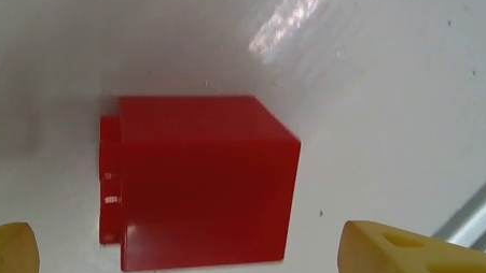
Side offset from my fingertips to the red lego at <202, 180>? Report lengths in centimetres.
Answer:
0.3 centimeters right
Is the red lego at <202, 180> higher or lower than the gripper's aim point in the wrist camera, and by what distance? Report lengths in centimetres.
Answer:
1.5 centimeters up
If I'm looking through this camera, how far away is the red lego at <202, 180>?
A) 4.6 centimeters B) 9.0 centimeters C) 2.4 centimeters D) 17.4 centimeters
Answer:
B
